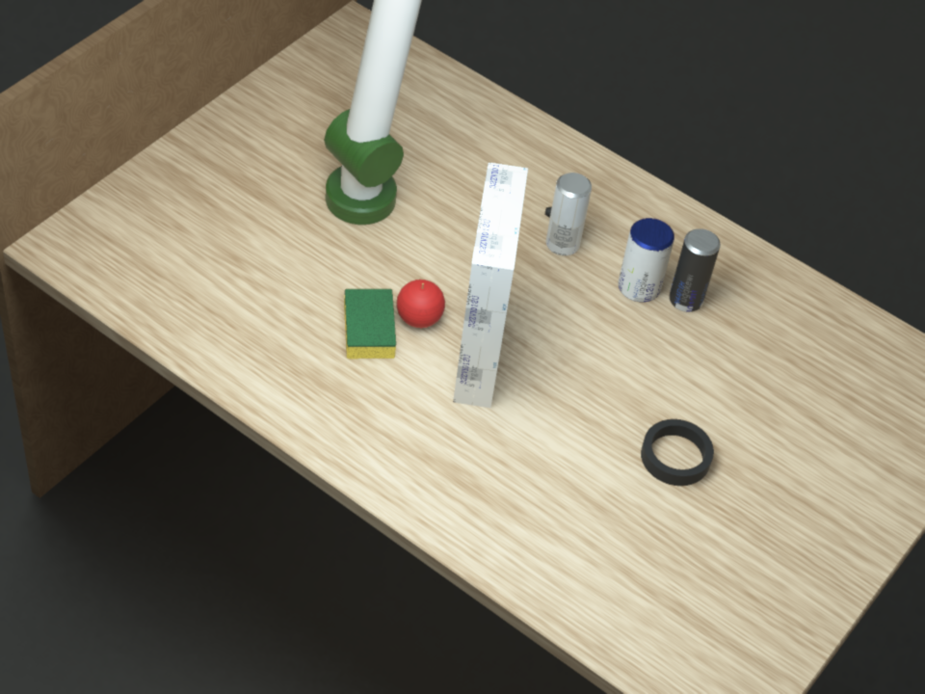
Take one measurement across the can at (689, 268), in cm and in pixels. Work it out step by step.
Actual size: about 5.1 cm
Opposite edges: (677, 265), (711, 275)
Size in the image = sqrt((711 - 677)^2 + (275 - 265)^2) = 35 px
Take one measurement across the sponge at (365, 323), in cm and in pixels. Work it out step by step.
Actual size: about 7.1 cm
Opposite edges: (345, 323), (394, 323)
Size in the image = 394 - 345 = 49 px
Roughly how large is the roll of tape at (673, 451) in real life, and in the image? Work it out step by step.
Actual size: about 9.7 cm
Opposite edges: (643, 441), (710, 463)
Size in the image = sqrt((710 - 643)^2 + (463 - 441)^2) = 71 px
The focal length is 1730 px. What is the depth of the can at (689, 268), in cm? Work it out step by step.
Distance from the camera = focal length * actual size / size in the image = 1730 * 5.1 / 35 = 252.1 cm
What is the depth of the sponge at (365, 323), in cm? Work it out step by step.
Distance from the camera = focal length * actual size / size in the image = 1730 * 7.1 / 49 = 250.7 cm
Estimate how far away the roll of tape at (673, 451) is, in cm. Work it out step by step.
Distance from the camera = focal length * actual size / size in the image = 1730 * 9.7 / 71 = 236.4 cm
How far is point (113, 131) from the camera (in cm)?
262.3
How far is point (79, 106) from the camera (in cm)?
252.1
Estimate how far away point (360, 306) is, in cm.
250.3
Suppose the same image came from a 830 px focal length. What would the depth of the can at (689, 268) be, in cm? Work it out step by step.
Distance from the camera = focal length * actual size / size in the image = 830 * 5.1 / 35 = 120.9 cm
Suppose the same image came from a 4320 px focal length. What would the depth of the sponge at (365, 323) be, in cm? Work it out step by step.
Distance from the camera = focal length * actual size / size in the image = 4320 * 7.1 / 49 = 626.0 cm
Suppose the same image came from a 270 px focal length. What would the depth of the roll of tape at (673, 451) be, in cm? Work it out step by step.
Distance from the camera = focal length * actual size / size in the image = 270 * 9.7 / 71 = 36.9 cm
